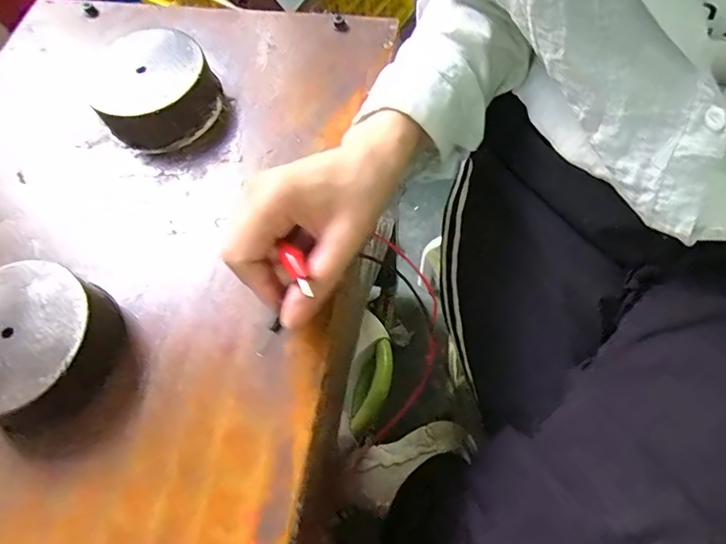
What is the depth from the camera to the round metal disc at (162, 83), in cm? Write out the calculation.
Edge pixels: (87, 90), (223, 90)
Real size parallel to the image plane ~ 10.7 cm
Size in the image = 223 - 87 = 136 px
Focal length ~ 450 px
Depth = focal length * real size / size in the image = 450 * 10.7 / 136 = 35.4 cm
